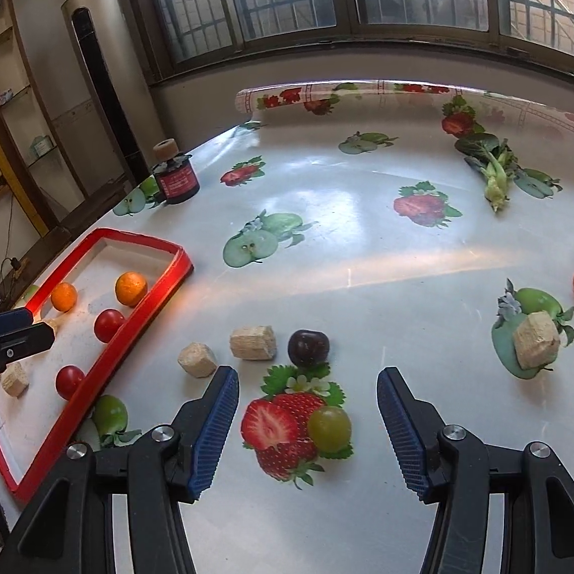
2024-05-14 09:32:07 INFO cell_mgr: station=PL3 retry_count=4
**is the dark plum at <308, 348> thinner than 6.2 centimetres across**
yes

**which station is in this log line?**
Station PL3

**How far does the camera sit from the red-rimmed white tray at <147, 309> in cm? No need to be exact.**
25 centimetres

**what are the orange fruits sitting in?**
The orange fruits are in the white tray with the red rim.

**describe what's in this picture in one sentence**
A robot gripper with two dark fingers reaches over a table with a fruit-print cover, with small fruits, pale chunks, a leafy vegetable and a red-edged tray on it.

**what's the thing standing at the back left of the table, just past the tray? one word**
Jar

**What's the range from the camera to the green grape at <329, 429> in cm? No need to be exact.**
16 centimetres

